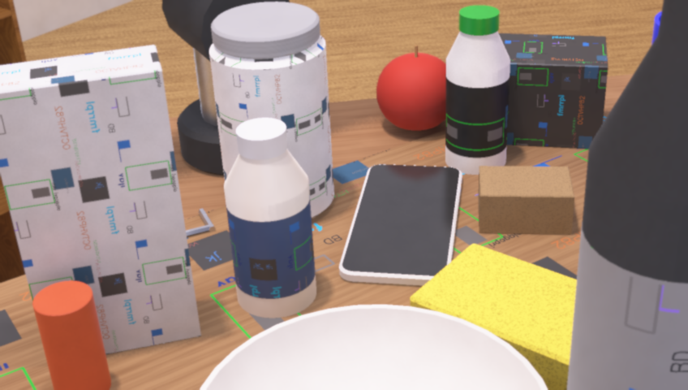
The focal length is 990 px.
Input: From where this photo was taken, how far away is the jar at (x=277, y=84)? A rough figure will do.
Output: 66 cm
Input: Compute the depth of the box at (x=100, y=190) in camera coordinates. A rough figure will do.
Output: 55 cm
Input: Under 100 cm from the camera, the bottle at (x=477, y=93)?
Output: Yes
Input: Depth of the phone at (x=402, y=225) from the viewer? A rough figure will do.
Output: 70 cm
